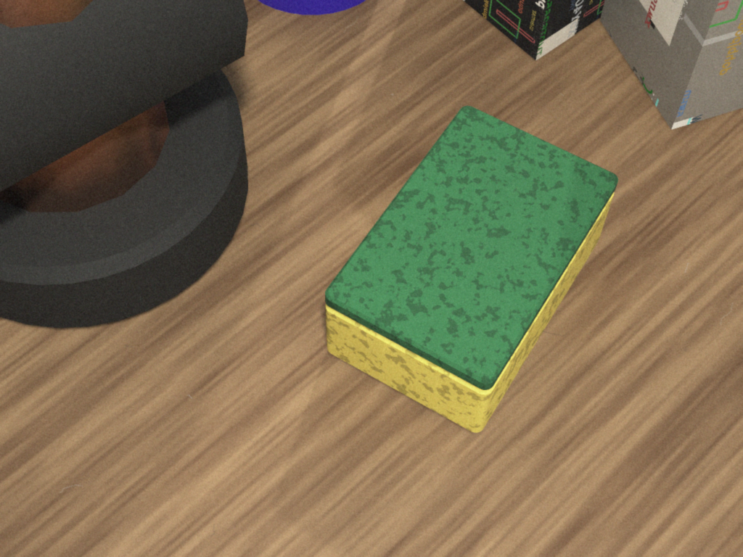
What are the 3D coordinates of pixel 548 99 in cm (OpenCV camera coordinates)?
(6.7, -6.7, 43.7)

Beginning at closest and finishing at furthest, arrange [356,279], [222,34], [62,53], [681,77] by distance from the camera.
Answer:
[62,53], [222,34], [356,279], [681,77]

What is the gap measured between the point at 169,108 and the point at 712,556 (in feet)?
0.733

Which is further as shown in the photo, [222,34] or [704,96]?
[704,96]

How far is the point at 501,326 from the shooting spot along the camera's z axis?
343 millimetres

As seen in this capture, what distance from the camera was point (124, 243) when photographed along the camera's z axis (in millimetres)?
359

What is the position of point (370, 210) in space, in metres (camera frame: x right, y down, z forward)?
(0.000, -0.024, 0.409)

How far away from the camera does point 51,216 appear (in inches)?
14.31

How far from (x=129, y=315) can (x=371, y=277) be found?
85mm

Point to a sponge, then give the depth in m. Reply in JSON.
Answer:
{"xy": [467, 266], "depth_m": 0.353}

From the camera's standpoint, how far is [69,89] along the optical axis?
306 mm

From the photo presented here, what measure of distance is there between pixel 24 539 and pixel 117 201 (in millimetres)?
107

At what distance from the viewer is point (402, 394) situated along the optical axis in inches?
14.63

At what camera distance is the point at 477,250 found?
0.357 m

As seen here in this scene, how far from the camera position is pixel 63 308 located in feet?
1.206

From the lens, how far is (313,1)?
1.483 ft

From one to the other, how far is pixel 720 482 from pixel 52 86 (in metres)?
0.229

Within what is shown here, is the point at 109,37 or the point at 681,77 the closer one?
the point at 109,37
